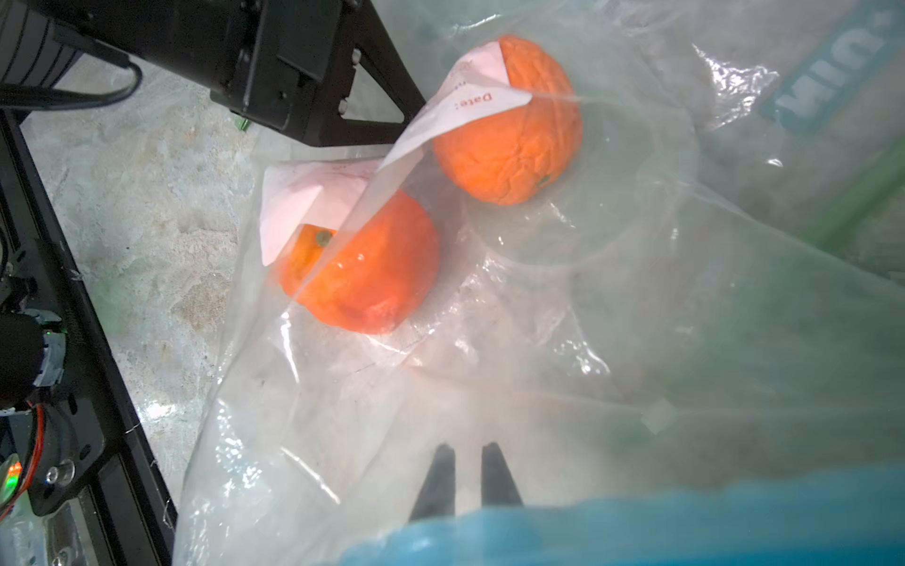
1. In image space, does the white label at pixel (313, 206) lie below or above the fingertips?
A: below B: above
B
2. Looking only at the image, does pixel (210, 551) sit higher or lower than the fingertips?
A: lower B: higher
A
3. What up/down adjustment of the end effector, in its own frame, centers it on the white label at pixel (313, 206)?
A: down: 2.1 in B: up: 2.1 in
B
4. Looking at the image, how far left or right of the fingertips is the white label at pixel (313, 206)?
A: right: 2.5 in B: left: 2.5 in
B
